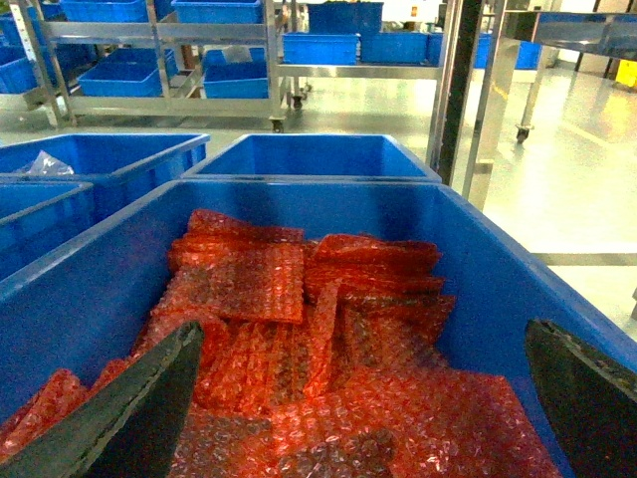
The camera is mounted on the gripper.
### At what distance from the camera does the red bubble wrap located at 328,330 appear in centimetres?
32.6

### From where this photo was taken, how far away is the spot at pixel 297,320 in centimetres?
34.8

### The spot at pixel 382,257 and the spot at pixel 229,377: which one is nearer to the camera?
spot at pixel 229,377

### What distance is the spot at pixel 182,197 from the camera at in centimetres?
49.1

### What's the depth to the spot at pixel 591,337 in centimetres?
20.3

